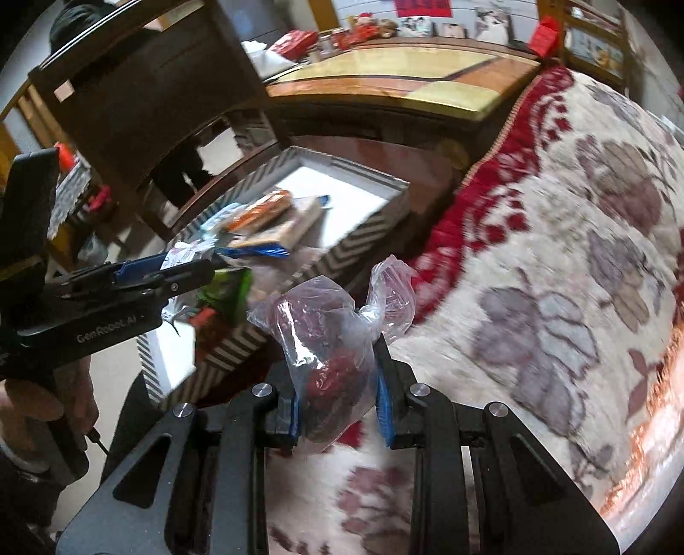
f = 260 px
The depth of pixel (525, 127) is 0.289 meters.
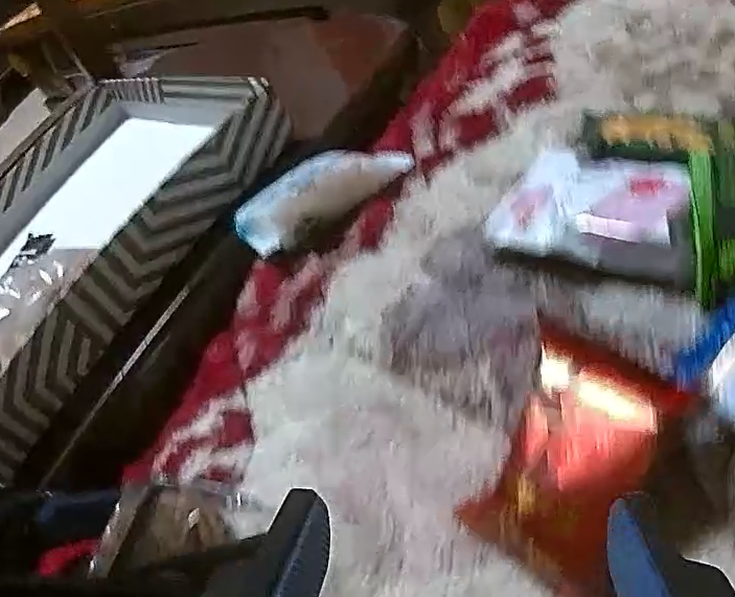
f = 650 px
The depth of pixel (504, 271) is 0.230 meters.
